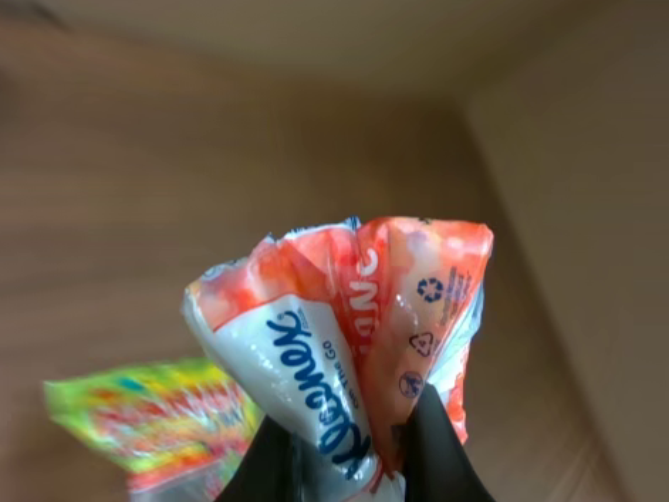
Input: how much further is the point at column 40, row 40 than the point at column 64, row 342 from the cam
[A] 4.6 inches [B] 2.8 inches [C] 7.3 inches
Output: [B] 2.8 inches
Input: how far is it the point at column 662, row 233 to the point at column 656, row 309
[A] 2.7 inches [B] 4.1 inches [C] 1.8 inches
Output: [B] 4.1 inches
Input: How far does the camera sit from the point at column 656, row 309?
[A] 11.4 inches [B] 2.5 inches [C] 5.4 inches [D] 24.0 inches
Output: [D] 24.0 inches
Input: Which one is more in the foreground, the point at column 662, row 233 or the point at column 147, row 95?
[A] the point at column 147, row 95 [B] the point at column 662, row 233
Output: [A] the point at column 147, row 95
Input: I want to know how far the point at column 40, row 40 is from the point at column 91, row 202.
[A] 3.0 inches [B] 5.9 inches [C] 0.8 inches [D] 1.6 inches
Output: [B] 5.9 inches
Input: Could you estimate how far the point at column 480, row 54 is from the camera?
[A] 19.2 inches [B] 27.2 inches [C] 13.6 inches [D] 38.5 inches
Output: [B] 27.2 inches
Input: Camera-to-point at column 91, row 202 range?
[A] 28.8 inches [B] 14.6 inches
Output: [B] 14.6 inches
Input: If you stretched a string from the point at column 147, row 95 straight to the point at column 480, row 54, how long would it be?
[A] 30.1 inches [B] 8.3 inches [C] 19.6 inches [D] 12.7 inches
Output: [C] 19.6 inches
